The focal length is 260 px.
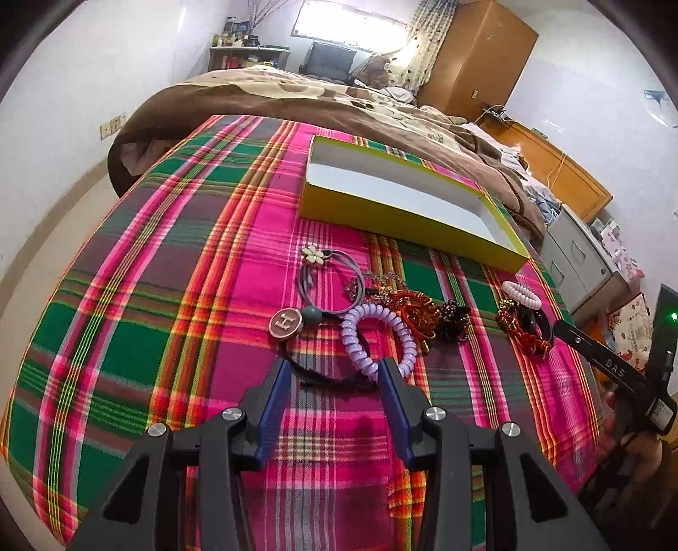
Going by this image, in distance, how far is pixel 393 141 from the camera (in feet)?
2.34

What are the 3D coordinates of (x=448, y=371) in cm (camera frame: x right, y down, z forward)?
(7.9, 5.3, 16.6)

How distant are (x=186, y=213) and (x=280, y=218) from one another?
0.08 meters

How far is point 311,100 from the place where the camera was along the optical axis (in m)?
0.69

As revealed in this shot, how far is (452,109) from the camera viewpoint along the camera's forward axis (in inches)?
66.54

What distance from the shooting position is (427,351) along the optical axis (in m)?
0.17

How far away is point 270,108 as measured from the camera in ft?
1.97

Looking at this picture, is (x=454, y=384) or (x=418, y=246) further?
(x=418, y=246)

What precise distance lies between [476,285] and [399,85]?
2974 mm

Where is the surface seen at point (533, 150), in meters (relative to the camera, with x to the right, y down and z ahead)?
(1.424, -1.055, 1.245)

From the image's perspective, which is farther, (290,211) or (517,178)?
(517,178)

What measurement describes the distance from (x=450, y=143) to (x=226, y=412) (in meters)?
1.38

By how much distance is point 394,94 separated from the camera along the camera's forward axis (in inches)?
78.85

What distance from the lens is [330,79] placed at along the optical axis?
1868 mm

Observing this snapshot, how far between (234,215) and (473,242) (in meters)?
0.23

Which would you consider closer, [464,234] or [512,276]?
[464,234]

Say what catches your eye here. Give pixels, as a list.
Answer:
- black tie [328, 375]

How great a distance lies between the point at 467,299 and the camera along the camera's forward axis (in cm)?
22.1
